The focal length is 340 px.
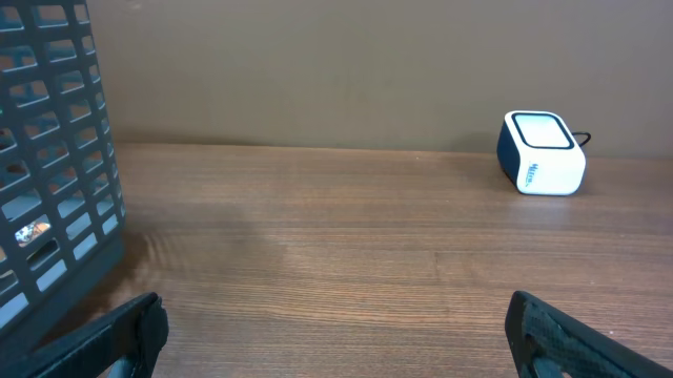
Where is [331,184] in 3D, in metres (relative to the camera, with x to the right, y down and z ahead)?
(-0.008, -0.008, 0.505)

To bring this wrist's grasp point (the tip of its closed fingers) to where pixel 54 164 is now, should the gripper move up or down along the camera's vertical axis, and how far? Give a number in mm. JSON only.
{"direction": "up", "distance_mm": 53}

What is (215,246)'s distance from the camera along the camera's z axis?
38.0 centimetres

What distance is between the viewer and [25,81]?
0.217 meters

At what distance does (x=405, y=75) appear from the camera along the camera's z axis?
56.8 cm

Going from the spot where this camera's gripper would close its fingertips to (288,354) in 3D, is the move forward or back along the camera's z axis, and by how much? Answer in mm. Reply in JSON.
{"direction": "forward", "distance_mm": 173}

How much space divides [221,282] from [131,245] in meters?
0.129

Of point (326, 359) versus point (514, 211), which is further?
point (514, 211)

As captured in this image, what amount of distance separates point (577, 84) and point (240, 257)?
59.0cm

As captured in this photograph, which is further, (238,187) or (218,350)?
(238,187)

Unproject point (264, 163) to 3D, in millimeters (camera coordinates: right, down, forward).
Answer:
(-120, -44, 563)

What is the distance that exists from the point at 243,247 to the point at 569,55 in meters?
0.571

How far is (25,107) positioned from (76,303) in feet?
0.584

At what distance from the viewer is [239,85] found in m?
0.593

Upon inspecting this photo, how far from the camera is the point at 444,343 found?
277mm

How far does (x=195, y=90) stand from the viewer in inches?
23.69

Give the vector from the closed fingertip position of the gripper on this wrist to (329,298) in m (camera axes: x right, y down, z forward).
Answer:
(-0.006, 0.068, 0.222)

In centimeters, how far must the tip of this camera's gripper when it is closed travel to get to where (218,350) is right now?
22.0

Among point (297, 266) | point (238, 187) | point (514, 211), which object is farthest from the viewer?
point (238, 187)

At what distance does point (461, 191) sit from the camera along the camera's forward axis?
1.608 ft

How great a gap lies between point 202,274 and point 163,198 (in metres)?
0.175

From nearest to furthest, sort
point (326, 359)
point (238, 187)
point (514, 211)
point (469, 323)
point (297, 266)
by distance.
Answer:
point (326, 359) → point (469, 323) → point (297, 266) → point (514, 211) → point (238, 187)

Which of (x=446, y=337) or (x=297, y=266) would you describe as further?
(x=297, y=266)

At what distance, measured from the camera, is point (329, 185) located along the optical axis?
502 mm

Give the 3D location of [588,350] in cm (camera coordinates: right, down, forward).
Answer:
(4.8, 3.1, 6.5)

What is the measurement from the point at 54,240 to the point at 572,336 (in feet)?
1.217

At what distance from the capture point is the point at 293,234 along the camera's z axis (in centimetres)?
40.1
